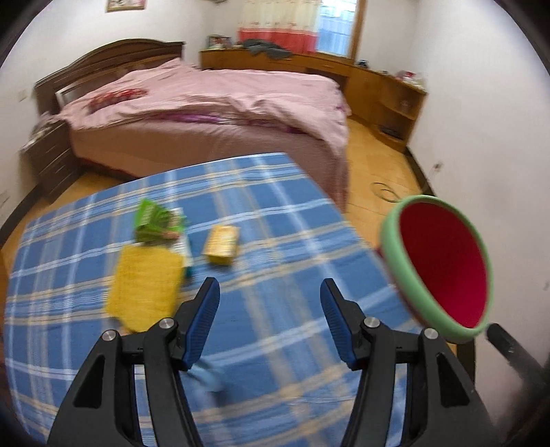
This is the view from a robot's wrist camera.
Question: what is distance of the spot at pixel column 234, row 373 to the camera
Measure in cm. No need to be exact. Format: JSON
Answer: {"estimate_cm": 14}

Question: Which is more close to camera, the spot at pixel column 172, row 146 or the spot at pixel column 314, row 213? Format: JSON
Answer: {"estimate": "spot at pixel column 314, row 213"}

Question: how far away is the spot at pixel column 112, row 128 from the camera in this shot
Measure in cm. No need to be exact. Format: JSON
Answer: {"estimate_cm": 81}

